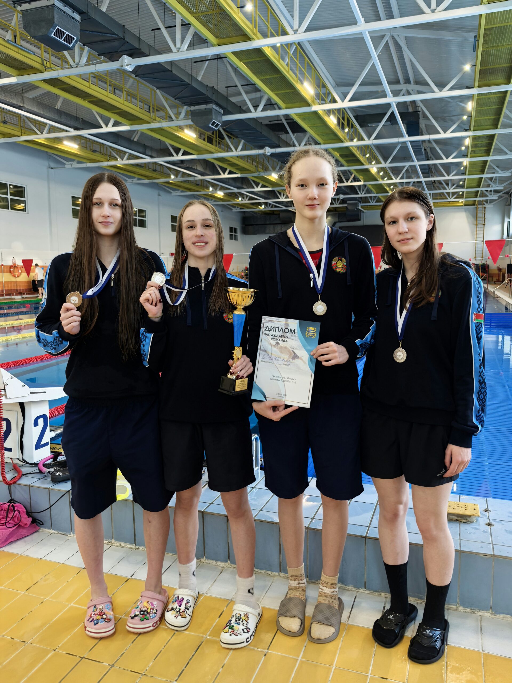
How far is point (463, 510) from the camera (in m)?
2.506
